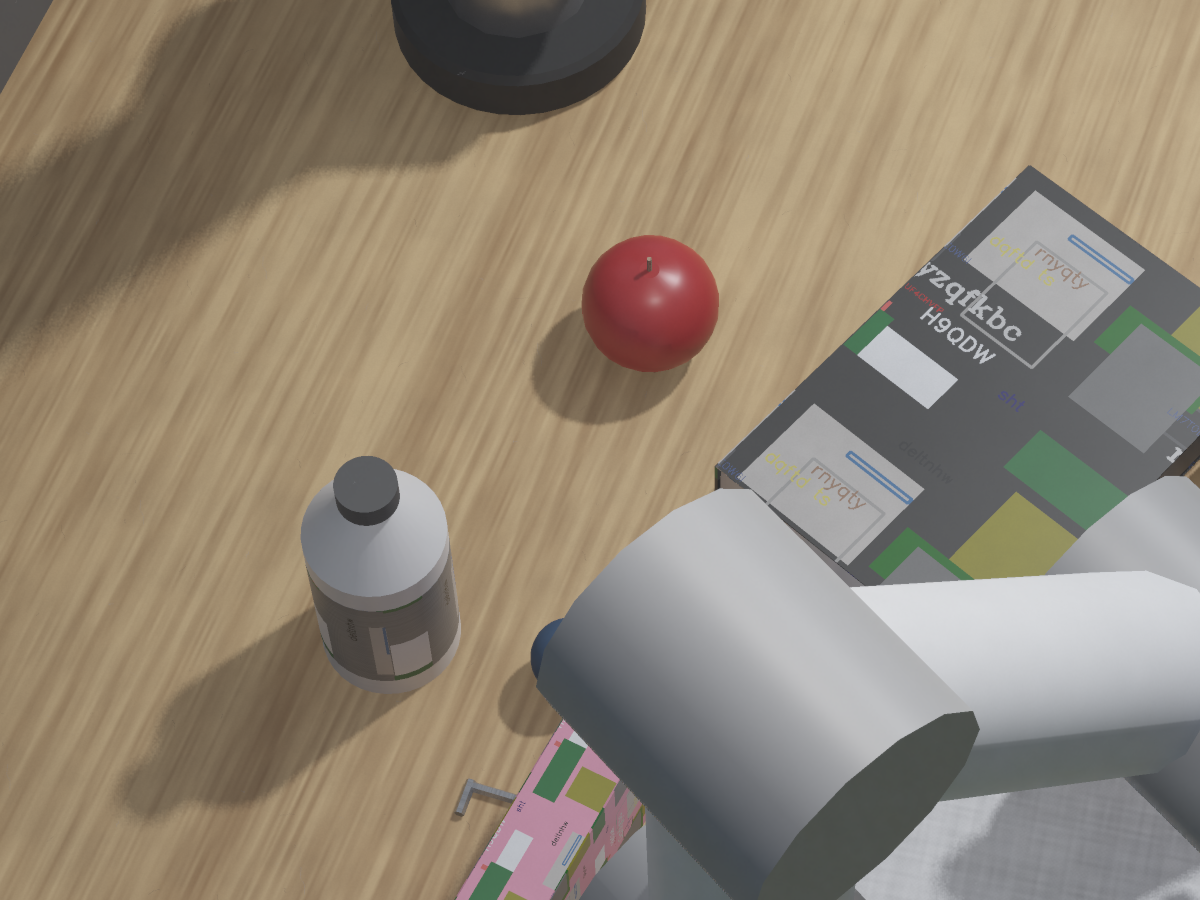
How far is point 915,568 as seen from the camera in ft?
5.505

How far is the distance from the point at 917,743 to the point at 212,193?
799 millimetres

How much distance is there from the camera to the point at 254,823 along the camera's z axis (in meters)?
1.659

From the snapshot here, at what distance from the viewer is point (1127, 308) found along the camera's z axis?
1748 millimetres

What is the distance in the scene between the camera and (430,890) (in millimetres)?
1639

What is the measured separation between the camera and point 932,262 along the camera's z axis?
1.765 metres

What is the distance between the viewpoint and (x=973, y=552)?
66.20 inches

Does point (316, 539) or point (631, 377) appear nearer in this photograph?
point (316, 539)

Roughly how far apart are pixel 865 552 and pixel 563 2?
14.17 inches

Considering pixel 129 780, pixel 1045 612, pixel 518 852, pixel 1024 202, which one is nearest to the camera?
pixel 1045 612

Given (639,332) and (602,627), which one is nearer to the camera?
(602,627)

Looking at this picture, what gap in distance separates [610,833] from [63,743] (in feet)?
0.939

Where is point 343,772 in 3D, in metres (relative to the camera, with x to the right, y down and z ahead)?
(-0.126, 0.158, 1.671)

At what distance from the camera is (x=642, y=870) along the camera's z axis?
1377mm

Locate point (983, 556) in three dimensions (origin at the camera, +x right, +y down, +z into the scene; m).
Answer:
(0.189, 0.052, 1.680)

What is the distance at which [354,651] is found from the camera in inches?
65.16

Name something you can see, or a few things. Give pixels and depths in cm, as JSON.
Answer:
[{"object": "book", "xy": [988, 402], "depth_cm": 172.3}]

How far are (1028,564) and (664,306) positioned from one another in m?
0.225
